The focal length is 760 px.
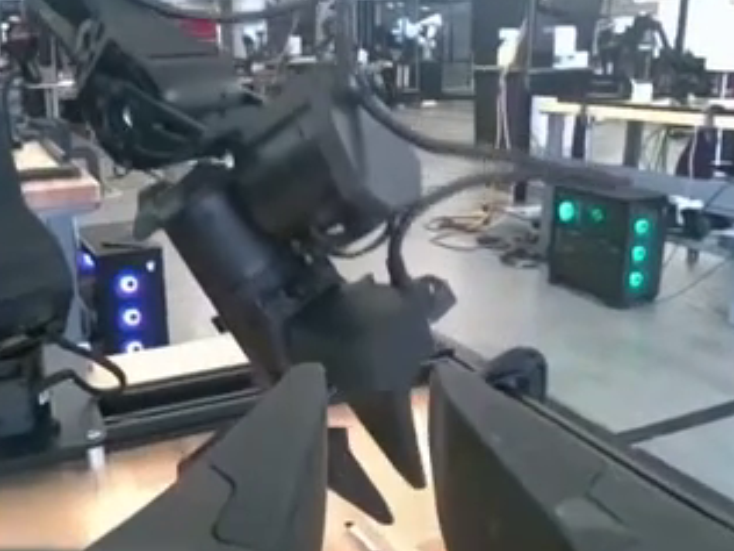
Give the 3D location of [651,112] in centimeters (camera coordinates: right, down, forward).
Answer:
(125.6, -72.2, 350.1)

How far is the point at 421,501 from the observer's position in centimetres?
54.4

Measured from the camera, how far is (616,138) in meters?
3.998

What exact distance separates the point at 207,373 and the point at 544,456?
25.99 inches

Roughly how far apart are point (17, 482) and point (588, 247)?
11.608 feet

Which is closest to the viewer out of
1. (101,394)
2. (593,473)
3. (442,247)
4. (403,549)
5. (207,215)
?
(593,473)

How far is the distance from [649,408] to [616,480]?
279.5 centimetres

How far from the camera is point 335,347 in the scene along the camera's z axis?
14.92 inches

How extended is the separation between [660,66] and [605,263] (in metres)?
0.994

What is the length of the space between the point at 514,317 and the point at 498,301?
227 mm

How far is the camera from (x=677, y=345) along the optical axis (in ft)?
10.510

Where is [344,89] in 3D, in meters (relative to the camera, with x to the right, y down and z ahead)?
(-0.011, -0.089, 0.367)

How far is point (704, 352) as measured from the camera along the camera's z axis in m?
3.126

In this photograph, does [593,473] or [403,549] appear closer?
[593,473]

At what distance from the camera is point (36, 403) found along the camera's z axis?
1.867 feet

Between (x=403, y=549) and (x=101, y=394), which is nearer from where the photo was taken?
(x=403, y=549)

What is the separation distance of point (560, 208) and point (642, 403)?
4.787 feet

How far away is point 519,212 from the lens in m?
4.934

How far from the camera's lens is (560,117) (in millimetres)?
4068

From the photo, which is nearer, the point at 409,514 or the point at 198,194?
the point at 198,194

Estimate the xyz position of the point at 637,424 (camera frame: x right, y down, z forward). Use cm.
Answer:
(87.9, 48.7, 256.0)

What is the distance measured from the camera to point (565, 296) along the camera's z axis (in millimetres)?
3791

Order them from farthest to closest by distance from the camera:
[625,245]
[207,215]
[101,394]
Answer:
1. [625,245]
2. [101,394]
3. [207,215]
